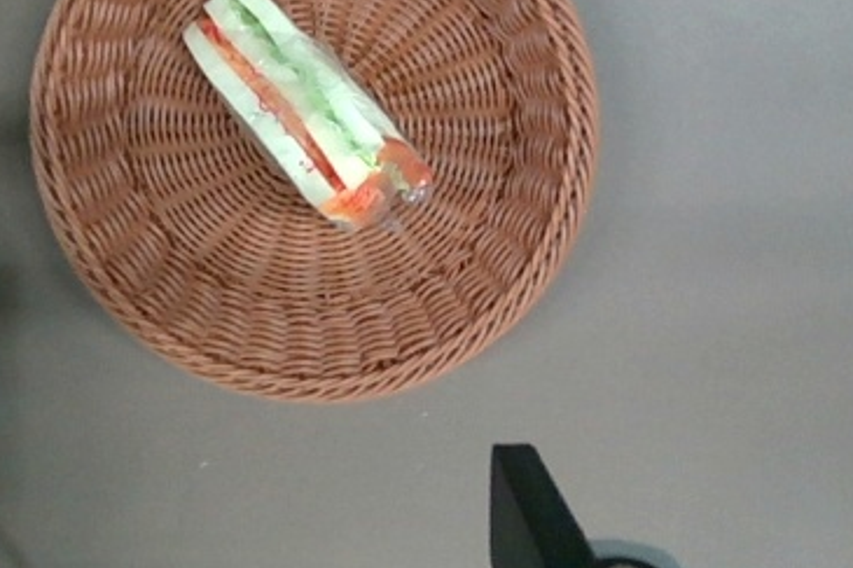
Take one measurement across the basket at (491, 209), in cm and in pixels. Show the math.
Actual size: about 29.2 cm
Edges: (31, 122), (597, 122)
Apparent size = 597 - 31 = 566 px
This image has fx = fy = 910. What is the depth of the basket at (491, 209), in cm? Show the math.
Depth = focal length * actual size / apparent size = 910 * 29.2 / 566 = 46.9 cm
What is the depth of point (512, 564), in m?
0.13
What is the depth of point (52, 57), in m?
0.46
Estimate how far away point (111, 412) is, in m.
0.56
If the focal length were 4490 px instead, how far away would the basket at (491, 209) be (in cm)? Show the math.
Depth = focal length * actual size / apparent size = 4490 * 29.2 / 566 = 231.6 cm
